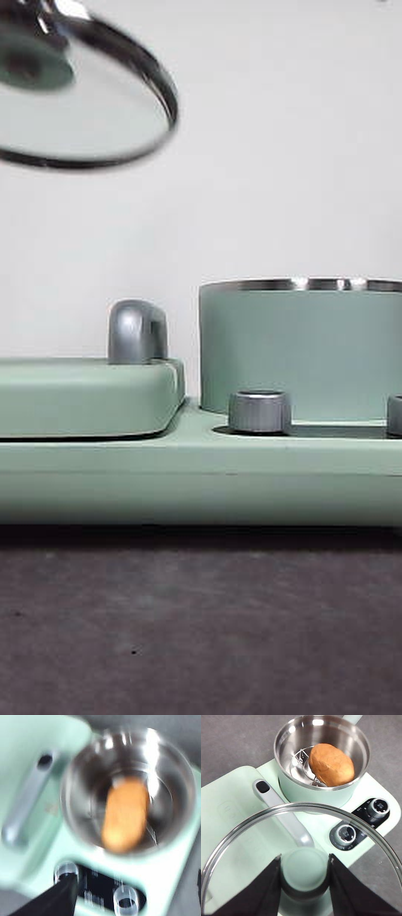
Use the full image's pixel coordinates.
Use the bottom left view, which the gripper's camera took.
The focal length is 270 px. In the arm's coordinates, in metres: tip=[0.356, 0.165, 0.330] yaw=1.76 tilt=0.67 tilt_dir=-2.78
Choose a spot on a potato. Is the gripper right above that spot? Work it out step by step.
Potato: pixel (124, 815)
Spot straight below the gripper: (159, 890)
Gap right in the picture ≈ -0.034 m
Gap up in the picture ≈ 0.079 m
Picture right, in the arm's axes = (cos(yaw), sin(yaw)) = (cos(1.76), sin(1.76)) = (-0.188, 0.982)
Picture up, in the arm's axes = (-sin(yaw), cos(yaw)) = (-0.982, -0.188)
Move = gap right * picture right + gap up * picture up = -0.034 * (-0.188, 0.982) + 0.079 * (-0.982, -0.188) = (-0.071, -0.048) m
New position = tip + move = (0.356, 0.165) + (-0.071, -0.048) = (0.285, 0.117) m
Length of the move = sqrt((-0.071)^2 + (-0.048)^2) = 0.086 m
Lined up (within 0.02 m)? 0.086 >= 0.02, so no
